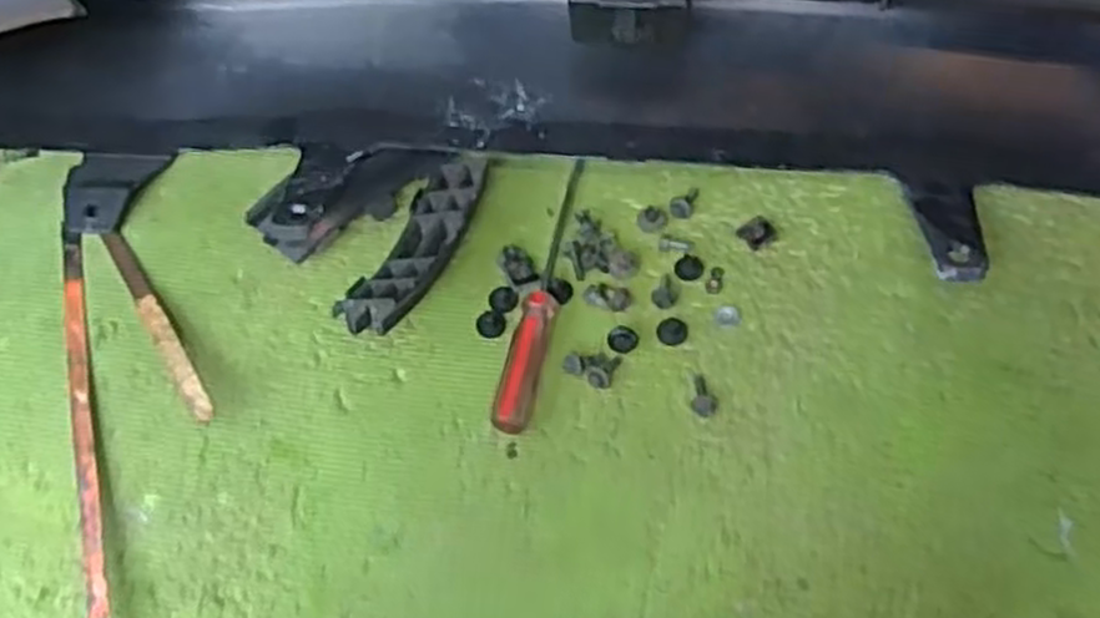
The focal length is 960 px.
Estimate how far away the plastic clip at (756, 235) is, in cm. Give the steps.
Opposite edges: (741, 240), (771, 221)
Actual size: about 2.3 cm
Size in the image = sqrt((771 - 741)^2 + (240 - 221)^2) = 36 px
Depth = focal length * actual size / size in the image = 960 * 2.3 / 36 = 61.3 cm
